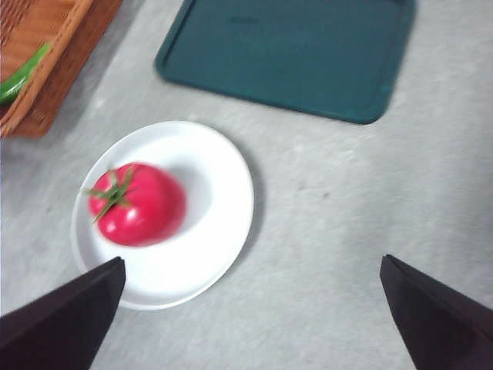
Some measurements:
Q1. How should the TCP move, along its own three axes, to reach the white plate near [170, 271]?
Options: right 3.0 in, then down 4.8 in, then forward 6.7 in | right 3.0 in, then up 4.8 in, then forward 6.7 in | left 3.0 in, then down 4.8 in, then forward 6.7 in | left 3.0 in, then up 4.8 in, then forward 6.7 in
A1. left 3.0 in, then down 4.8 in, then forward 6.7 in

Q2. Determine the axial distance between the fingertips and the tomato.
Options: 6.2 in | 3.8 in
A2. 6.2 in

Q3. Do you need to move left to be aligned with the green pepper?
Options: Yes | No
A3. Yes

